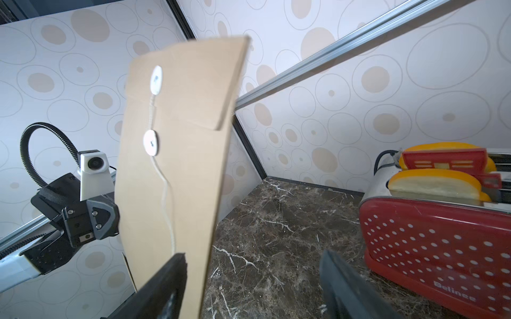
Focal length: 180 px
L/R of the red toaster w.r.t. gripper	right
TCP to the red toaster along tool axis	11.6 centimetres
